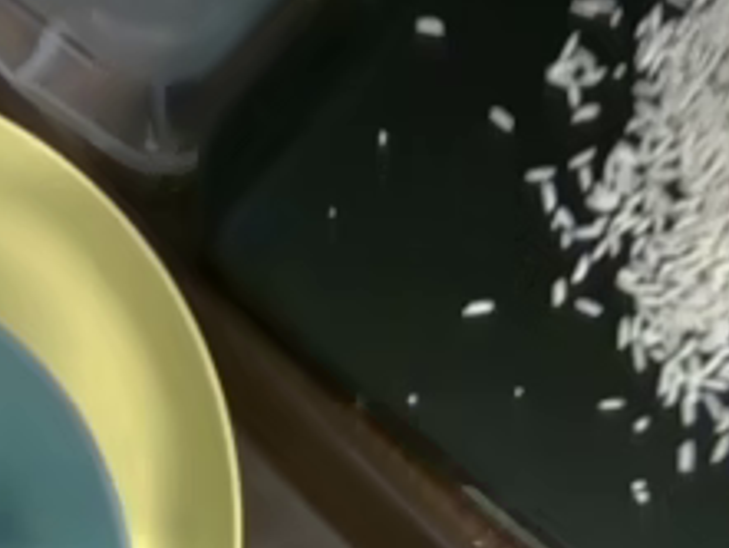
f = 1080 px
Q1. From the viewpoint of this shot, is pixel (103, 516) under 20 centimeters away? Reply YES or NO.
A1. YES

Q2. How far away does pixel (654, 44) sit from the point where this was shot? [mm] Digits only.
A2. 277

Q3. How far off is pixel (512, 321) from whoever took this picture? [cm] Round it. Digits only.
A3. 25

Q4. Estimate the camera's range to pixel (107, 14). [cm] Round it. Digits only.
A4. 24

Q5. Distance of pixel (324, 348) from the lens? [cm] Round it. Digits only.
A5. 23

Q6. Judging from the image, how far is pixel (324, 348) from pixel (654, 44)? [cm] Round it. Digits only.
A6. 11

